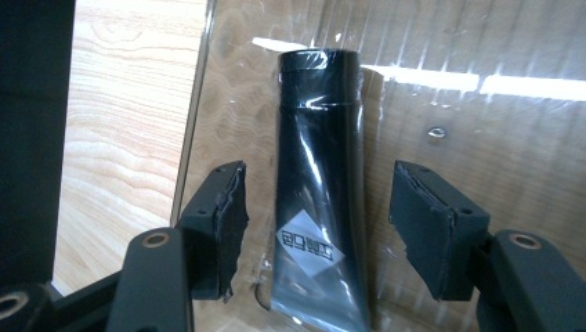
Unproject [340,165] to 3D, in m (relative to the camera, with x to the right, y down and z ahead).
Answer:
(0.021, 0.000, 0.129)

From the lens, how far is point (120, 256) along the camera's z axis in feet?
0.90

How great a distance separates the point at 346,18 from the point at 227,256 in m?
0.13

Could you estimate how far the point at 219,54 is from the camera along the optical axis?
20.0 cm

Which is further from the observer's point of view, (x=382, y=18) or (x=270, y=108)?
(x=270, y=108)

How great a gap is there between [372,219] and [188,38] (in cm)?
17.7

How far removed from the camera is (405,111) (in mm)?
143

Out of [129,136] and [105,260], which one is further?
[105,260]

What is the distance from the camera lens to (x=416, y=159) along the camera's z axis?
0.14 metres

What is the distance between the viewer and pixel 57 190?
0.99m

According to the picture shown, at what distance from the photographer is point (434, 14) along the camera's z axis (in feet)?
0.44

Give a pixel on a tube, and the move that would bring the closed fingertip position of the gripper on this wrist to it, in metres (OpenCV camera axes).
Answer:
(318, 201), offset (0.003, 0.009, 0.019)

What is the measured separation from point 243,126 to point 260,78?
3.2 centimetres

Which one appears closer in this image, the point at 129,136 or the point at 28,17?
the point at 129,136

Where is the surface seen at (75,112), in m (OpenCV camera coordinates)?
(-0.217, -0.053, 0.298)

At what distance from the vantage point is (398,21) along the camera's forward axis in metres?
0.14

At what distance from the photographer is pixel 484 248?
2.74 inches

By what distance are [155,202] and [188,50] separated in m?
0.12
